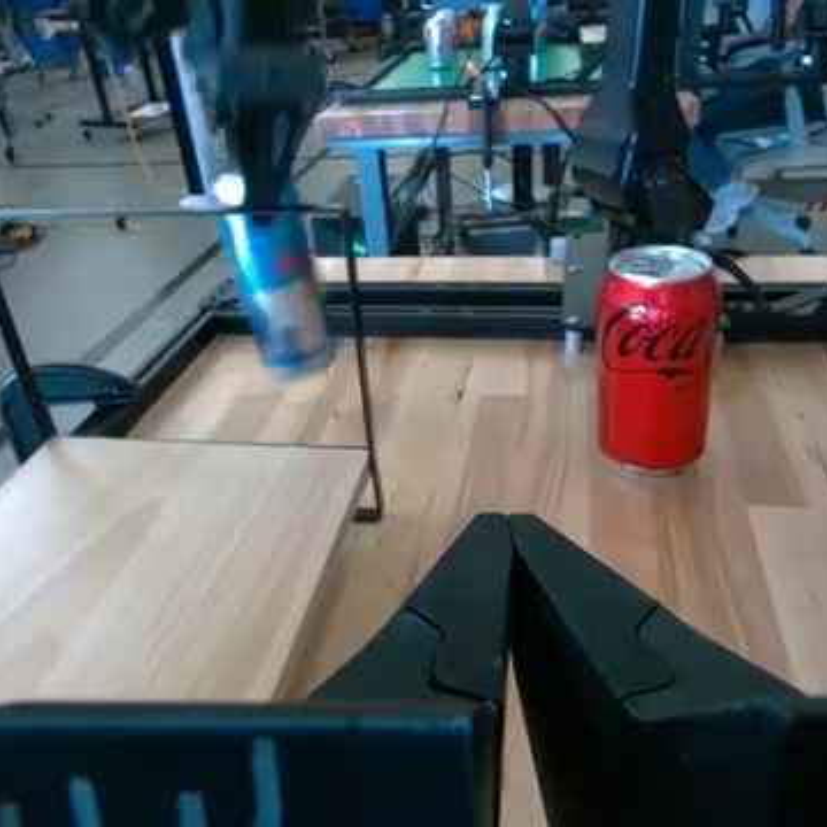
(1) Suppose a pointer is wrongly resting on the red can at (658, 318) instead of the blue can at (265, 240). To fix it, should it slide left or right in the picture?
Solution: Left
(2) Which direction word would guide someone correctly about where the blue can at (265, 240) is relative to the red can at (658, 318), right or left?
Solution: Left
